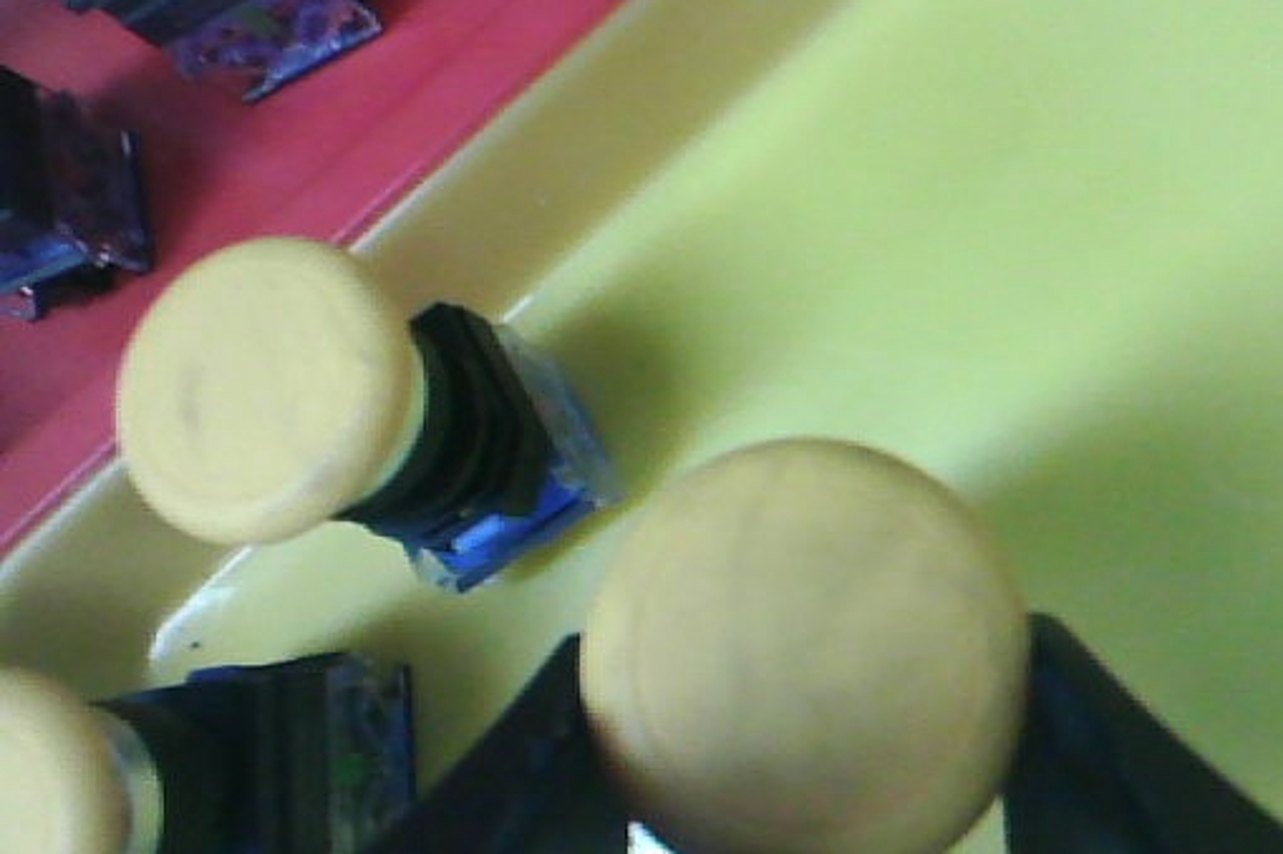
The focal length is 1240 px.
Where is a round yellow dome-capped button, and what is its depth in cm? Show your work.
Pixel: (270, 386)
Edge pixels: (131, 479), (391, 306)
Span in the image = sqrt((391 - 131)^2 + (479 - 306)^2) = 312 px
Actual span: about 3.8 cm
Depth = focal length * actual span / span in the image = 1240 * 3.8 / 312 = 15.1 cm
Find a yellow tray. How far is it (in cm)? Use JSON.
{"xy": [1127, 165], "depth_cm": 21.0}
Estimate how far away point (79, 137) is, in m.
0.239
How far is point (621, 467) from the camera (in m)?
0.218
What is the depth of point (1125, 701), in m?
0.098
